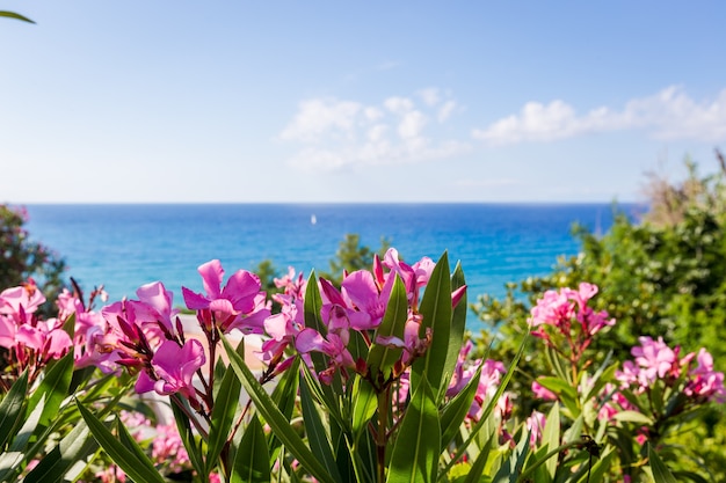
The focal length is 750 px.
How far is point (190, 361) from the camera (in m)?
0.454
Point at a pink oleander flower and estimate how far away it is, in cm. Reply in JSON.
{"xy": [229, 300], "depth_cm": 46.7}
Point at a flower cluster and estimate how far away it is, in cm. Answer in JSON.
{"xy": [568, 321], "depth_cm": 81.6}
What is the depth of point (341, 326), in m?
0.453
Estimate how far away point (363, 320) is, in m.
0.448
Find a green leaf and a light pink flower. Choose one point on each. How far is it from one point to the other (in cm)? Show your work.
Green leaf: pixel (438, 329), depth: about 46.2 cm
Light pink flower: pixel (653, 358), depth: about 85.8 cm
Offset in the image plane: about 29.6 cm
Depth offset = 85.8 - 46.2 = 39.6 cm
Straight-line distance = sqrt(offset in the image plane^2 + depth offset^2) = sqrt(29.6^2 + 39.6^2) = 49.4 cm
